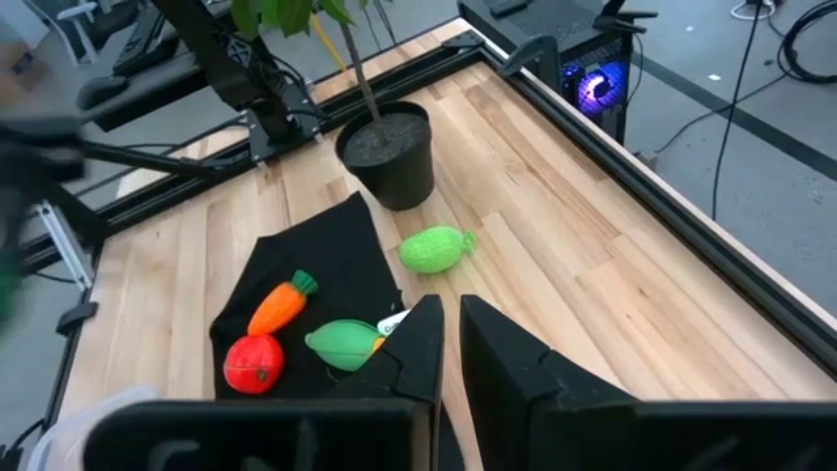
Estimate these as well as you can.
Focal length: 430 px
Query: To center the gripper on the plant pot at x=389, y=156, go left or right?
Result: Left
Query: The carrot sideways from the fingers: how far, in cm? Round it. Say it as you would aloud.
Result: Left: sixteen centimetres
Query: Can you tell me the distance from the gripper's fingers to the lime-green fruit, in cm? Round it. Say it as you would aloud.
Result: Thirty-five centimetres
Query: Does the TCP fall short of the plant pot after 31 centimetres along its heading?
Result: Yes
